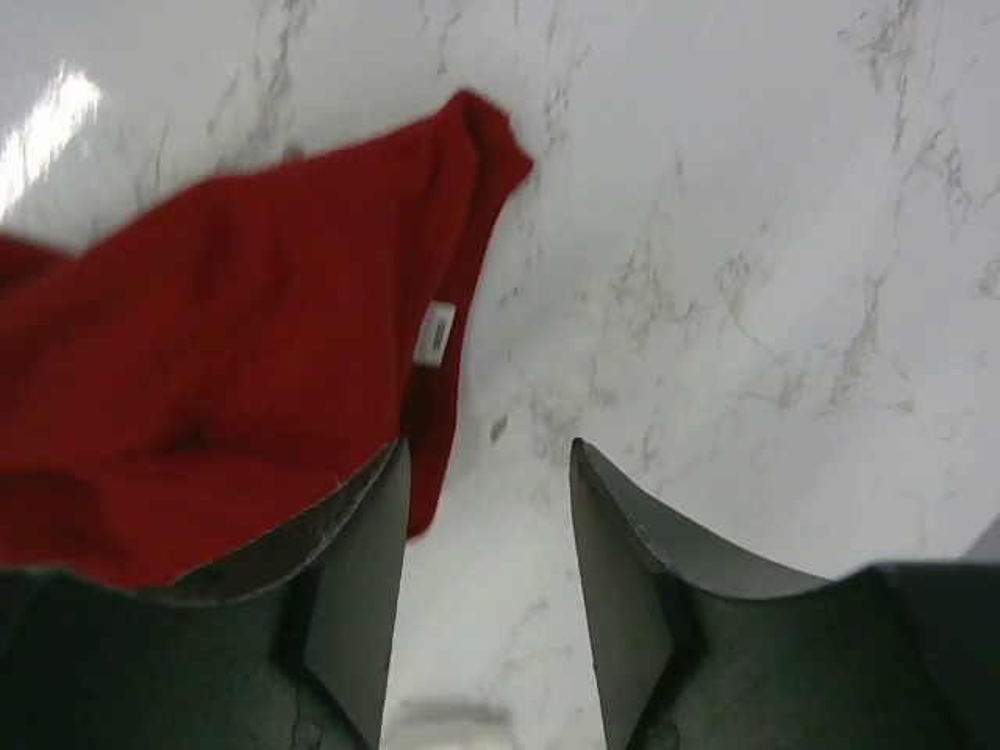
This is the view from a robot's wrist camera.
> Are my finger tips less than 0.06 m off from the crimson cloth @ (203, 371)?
No.
